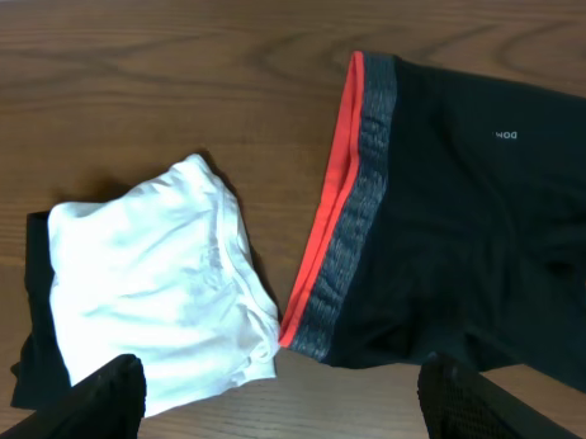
Q: Does aligning the hand with the black fabric at (42, 382) involve moving right? Reply YES or NO.
A: NO.
Q: How close are the fingertips to the white cloth garment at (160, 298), distance-wise?
A: 315 millimetres.
Q: Is the black trousers at (504, 192) at a distance of less than 1000 millimetres from the tips of the gripper fingers? Reply YES or NO.
A: YES.
Q: How far ahead of the fingertips, along the gripper's axis, is the black fabric at (42, 382)?
A: 219 millimetres.
